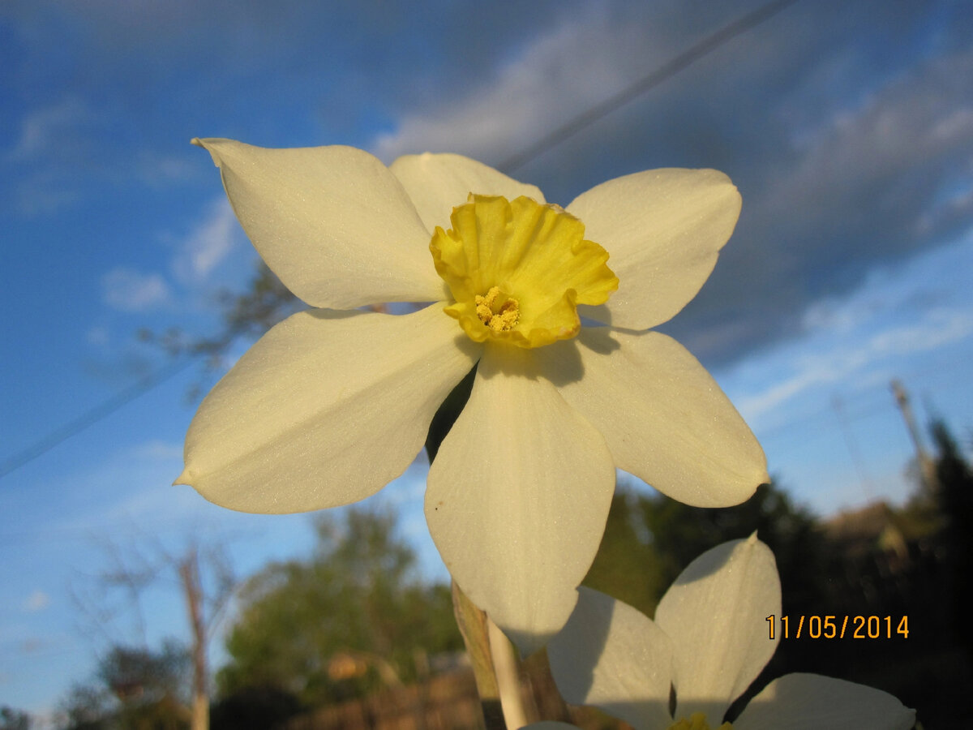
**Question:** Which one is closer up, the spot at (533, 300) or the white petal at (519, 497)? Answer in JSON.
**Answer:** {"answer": "white petal at (519, 497)"}

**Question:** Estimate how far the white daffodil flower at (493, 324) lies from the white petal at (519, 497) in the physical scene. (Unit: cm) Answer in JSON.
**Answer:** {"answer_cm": 3}

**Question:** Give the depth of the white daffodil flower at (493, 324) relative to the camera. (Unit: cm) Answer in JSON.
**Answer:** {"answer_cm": 13}

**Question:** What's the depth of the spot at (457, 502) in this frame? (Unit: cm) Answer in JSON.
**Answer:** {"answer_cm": 11}

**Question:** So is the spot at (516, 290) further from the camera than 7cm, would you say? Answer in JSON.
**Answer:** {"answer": true}

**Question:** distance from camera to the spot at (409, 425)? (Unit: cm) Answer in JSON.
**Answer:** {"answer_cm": 12}

